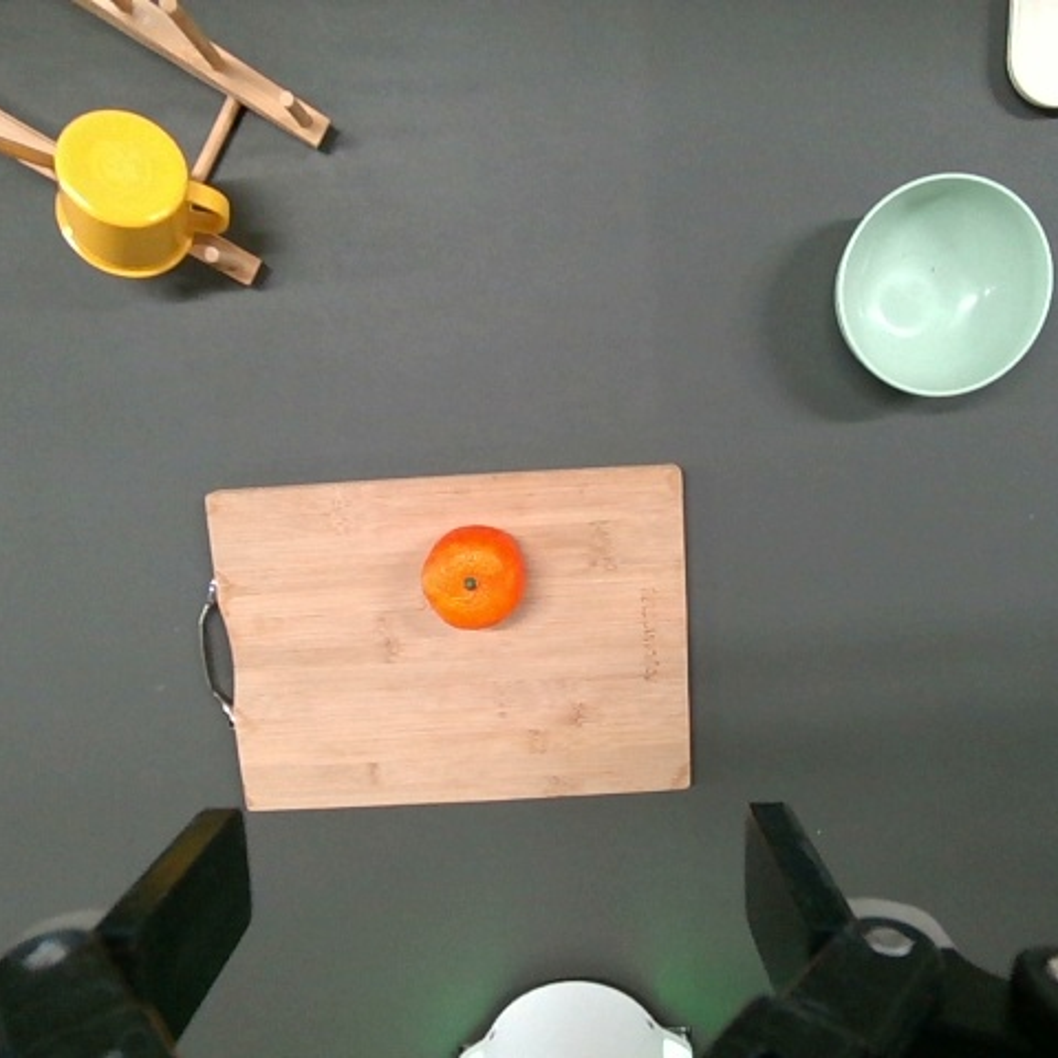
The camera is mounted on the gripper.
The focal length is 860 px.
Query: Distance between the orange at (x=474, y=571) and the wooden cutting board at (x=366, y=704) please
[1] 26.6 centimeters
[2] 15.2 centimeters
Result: 2
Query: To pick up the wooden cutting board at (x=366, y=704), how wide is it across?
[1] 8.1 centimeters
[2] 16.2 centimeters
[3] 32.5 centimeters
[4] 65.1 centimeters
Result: 3
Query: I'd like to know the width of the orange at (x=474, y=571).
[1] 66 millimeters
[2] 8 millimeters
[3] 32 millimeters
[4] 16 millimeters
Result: 1
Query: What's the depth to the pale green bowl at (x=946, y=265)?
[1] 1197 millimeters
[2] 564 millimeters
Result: 2
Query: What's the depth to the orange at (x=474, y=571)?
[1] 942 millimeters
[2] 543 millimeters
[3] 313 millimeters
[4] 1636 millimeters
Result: 2
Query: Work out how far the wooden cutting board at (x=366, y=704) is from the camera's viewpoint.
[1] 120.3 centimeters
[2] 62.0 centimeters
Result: 2
